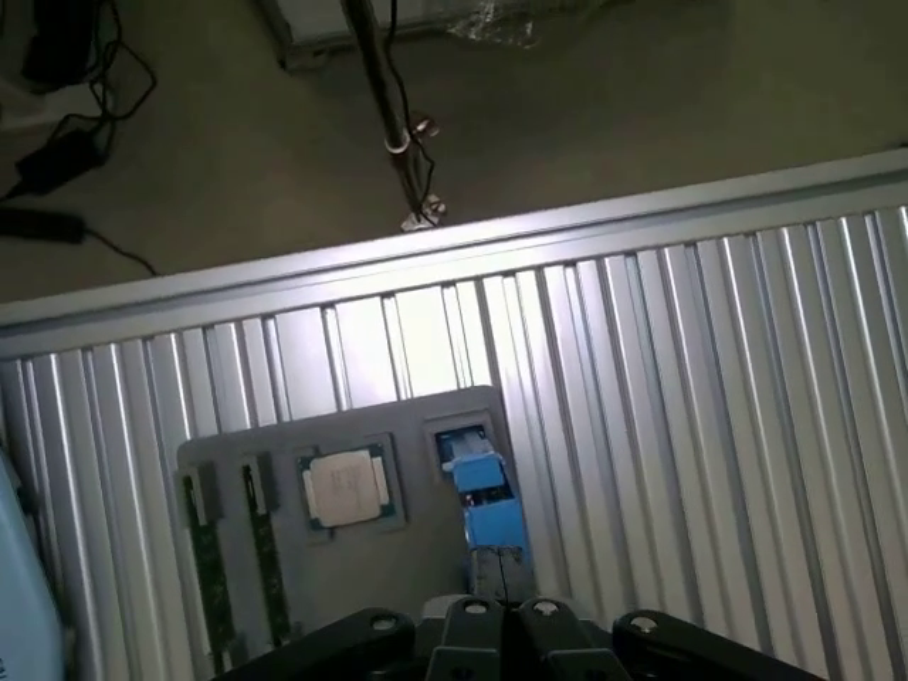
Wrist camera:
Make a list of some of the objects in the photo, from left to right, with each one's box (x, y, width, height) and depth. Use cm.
1. black power adapter: [6, 129, 99, 70]; 120.0 cm
2. gray plastic tray: [175, 387, 339, 284]; 34.3 cm
3. green RAM module: [183, 477, 53, 197]; 32.9 cm
4. green RAM module: [243, 465, 48, 183]; 32.8 cm
5. metal pole: [340, 0, 83, 216]; 35.6 cm
6. light blue plastic object: [444, 443, 87, 119]; 19.4 cm

